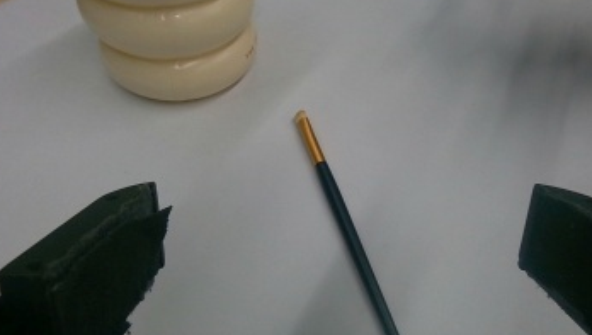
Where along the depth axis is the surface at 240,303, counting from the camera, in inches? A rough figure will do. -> Roughly 7 inches
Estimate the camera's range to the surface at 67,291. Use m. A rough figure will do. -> Roughly 0.06 metres
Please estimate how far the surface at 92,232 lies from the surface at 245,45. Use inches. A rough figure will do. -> Roughly 8 inches
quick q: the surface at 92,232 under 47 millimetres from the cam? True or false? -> False
